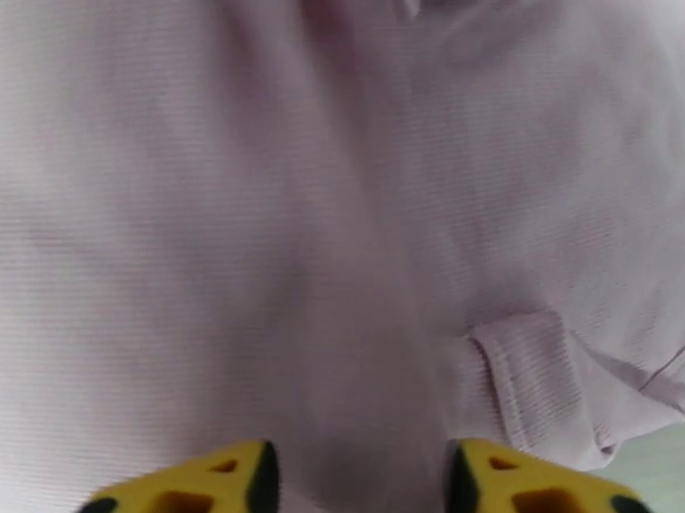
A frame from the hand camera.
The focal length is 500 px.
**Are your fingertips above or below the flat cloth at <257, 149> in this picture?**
In the picture, the fingertips are below the flat cloth at <257, 149>.

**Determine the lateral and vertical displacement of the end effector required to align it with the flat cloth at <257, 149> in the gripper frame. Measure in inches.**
Go 1.1 in left and 2.0 in up.

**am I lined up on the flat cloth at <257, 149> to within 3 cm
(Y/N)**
N

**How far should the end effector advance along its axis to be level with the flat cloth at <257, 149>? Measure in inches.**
1.7 in in the pointing direction.

